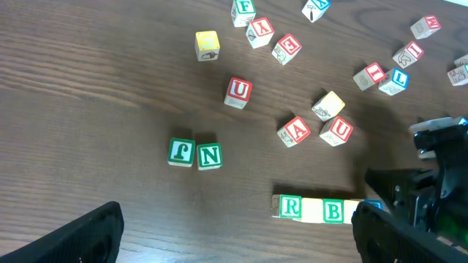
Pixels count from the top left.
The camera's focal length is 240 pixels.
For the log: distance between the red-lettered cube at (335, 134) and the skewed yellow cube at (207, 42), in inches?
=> 8.9
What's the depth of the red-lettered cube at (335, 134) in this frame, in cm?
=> 34.2
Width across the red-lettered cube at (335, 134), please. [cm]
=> 3.8
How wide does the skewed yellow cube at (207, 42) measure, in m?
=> 0.035
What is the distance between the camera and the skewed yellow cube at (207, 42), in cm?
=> 33.9
